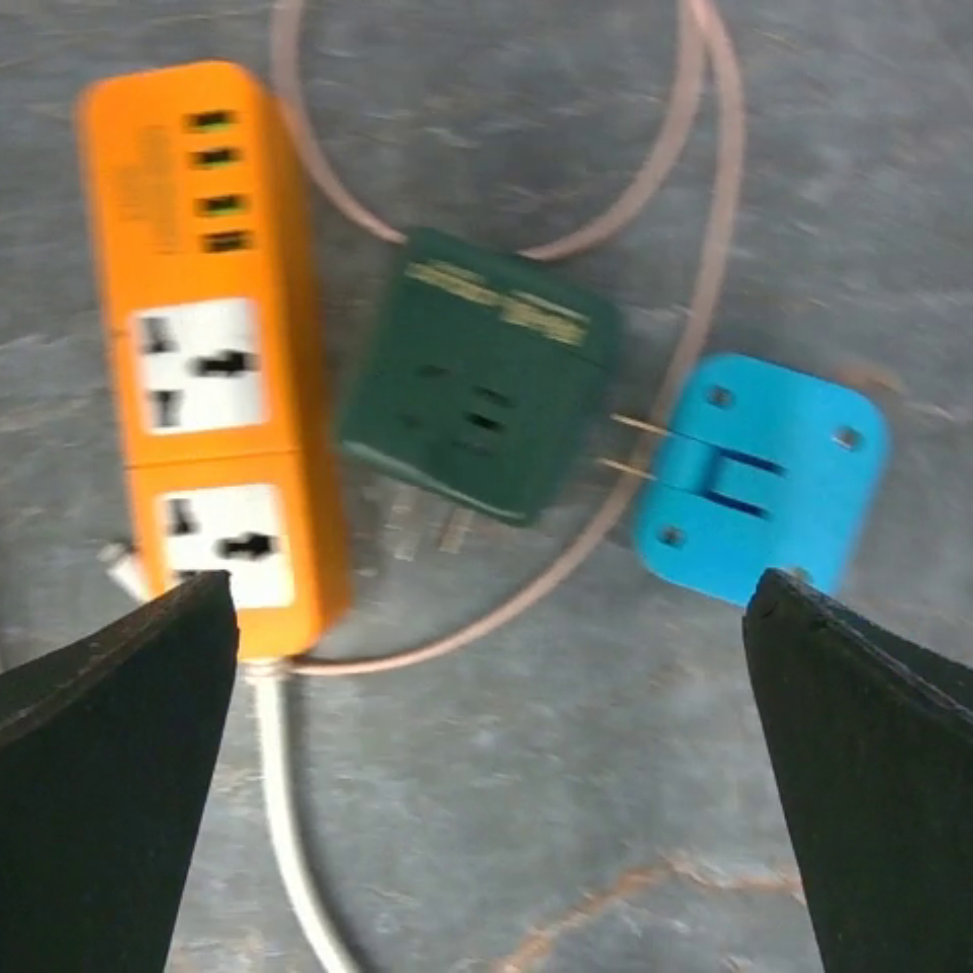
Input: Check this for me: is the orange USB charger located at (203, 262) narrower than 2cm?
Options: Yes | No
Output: No
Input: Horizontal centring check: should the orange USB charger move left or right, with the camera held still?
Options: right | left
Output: right
